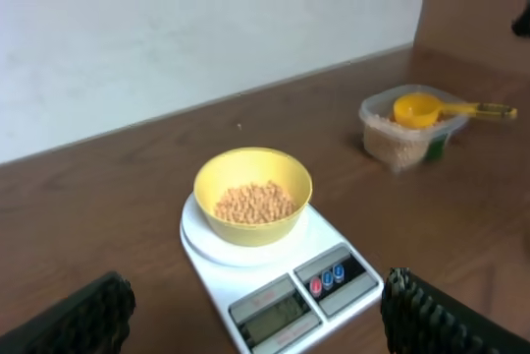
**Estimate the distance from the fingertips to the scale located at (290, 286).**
The distance separating the scale from the fingertips is 22.2 centimeters.

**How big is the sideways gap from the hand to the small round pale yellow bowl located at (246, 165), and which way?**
The horizontal offset in the image from the tool tip to the small round pale yellow bowl located at (246, 165) is 1.4 centimeters left.

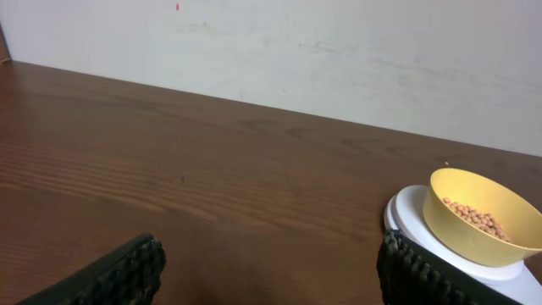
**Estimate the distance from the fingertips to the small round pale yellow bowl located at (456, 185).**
The distance separating the small round pale yellow bowl from the fingertips is 33.9 centimeters.

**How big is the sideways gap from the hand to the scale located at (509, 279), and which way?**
The horizontal offset in the image from the tool tip to the scale is 23.9 centimeters right.

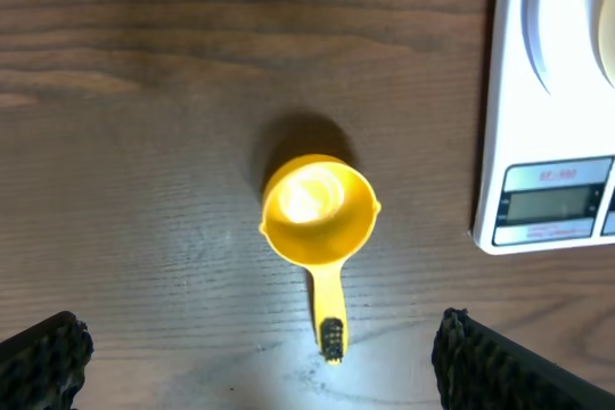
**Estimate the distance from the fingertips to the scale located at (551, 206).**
The distance separating the scale from the fingertips is 23.0 centimeters.

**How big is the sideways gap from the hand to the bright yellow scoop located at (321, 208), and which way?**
The horizontal offset in the image from the tool tip to the bright yellow scoop located at (321, 208) is 3.7 centimeters right.

